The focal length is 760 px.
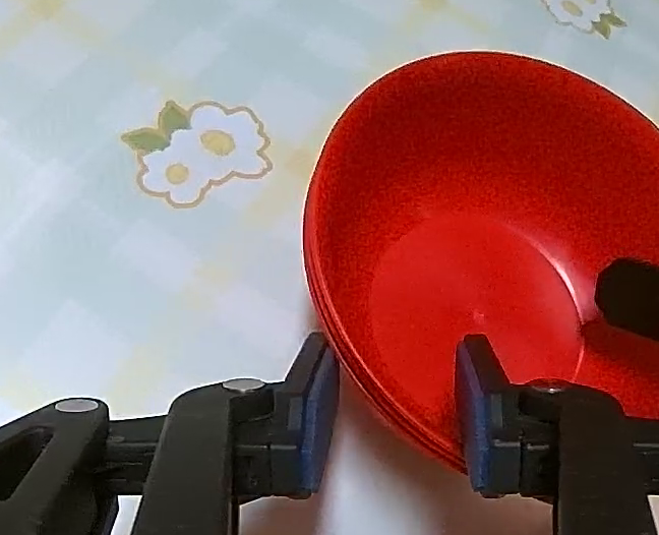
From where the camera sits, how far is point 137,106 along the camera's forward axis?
216 millimetres

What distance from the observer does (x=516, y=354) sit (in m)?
0.194

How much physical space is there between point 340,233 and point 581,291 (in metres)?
0.078

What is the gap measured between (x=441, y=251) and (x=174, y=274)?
2.69 inches

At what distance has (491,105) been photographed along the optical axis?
19.0 cm

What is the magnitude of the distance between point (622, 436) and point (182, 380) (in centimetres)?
11.6

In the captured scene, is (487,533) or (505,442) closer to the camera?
(505,442)

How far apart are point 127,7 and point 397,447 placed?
0.161 meters

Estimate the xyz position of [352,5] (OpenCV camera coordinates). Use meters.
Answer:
(0.008, -0.094, 0.266)

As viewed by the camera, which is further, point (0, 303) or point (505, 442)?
point (0, 303)

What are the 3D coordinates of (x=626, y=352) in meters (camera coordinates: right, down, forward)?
(0.078, 0.024, 0.193)

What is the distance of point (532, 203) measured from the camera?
8.02 inches

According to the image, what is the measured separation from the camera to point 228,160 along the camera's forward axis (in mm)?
216

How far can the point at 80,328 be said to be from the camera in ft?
0.585

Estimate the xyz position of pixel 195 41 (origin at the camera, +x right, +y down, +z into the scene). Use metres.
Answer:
(-0.044, -0.071, 0.236)

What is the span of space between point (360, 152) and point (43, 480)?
0.363 feet

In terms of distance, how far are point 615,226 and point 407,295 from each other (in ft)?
0.205

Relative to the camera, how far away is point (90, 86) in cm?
21.5

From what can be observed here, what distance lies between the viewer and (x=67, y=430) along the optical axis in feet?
0.302

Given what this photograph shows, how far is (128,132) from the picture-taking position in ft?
0.692
